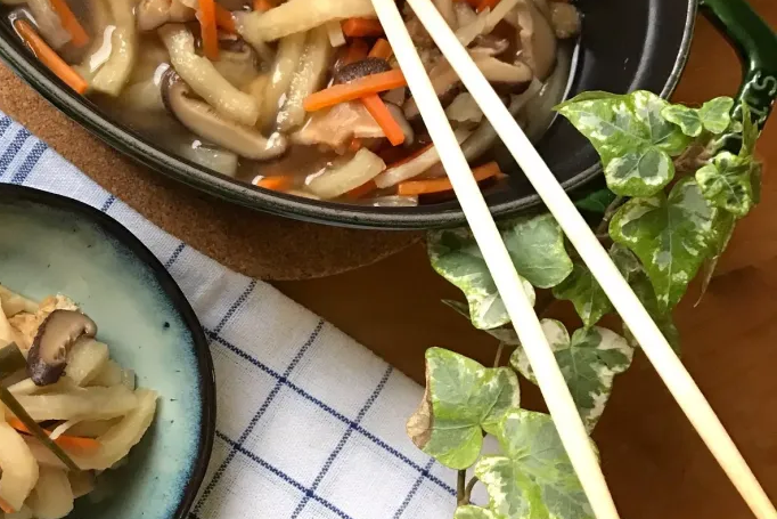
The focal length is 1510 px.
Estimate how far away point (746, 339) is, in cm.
50.6
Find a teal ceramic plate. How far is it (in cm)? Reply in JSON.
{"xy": [37, 269], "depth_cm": 48.9}
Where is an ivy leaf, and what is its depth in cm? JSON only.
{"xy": [536, 478], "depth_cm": 39.9}
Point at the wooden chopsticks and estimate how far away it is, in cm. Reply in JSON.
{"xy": [497, 246], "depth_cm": 41.8}
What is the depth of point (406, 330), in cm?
49.9
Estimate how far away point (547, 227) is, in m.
0.428
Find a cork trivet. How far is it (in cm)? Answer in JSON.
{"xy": [199, 209], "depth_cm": 49.5}
